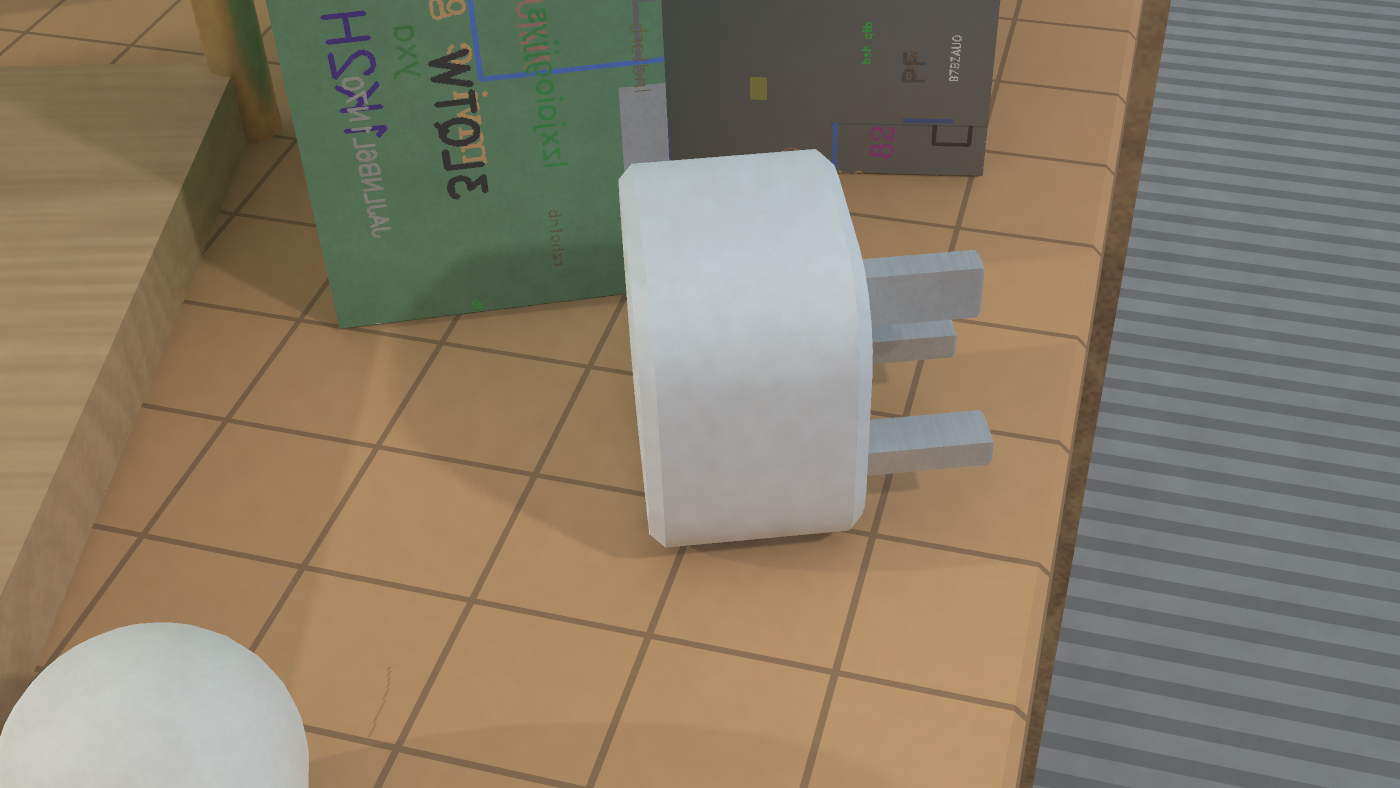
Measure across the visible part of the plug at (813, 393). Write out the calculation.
Physical span ≈ 4.9 cm
Edge pixels: (794, 151), (825, 532)
Span in pixels = √((825 - 794)² + (532 - 151)²) = 382 px
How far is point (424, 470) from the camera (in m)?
0.232
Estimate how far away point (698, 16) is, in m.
0.267
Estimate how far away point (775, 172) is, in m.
0.207
